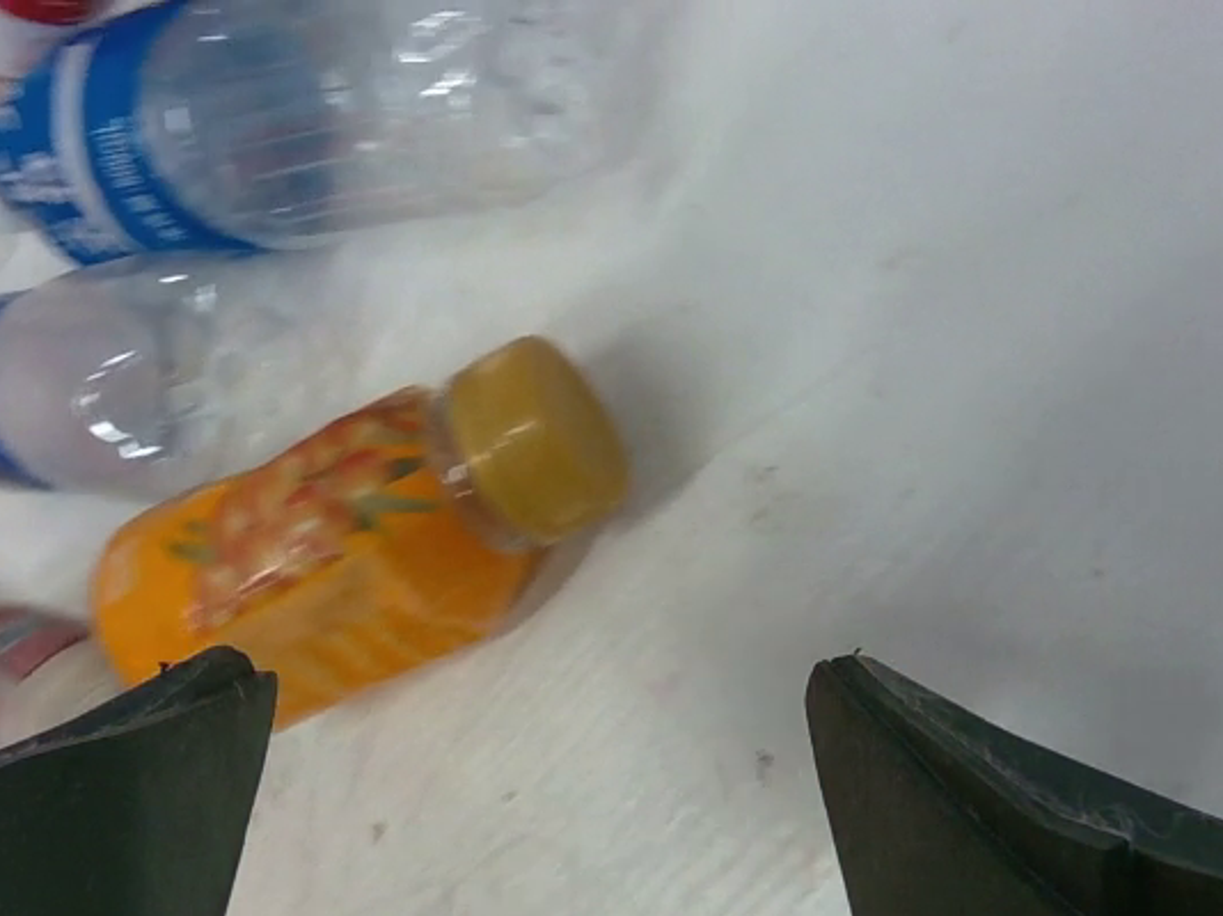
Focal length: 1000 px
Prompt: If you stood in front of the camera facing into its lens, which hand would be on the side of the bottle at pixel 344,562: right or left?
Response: right

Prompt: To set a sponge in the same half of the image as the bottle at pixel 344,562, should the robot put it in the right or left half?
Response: left

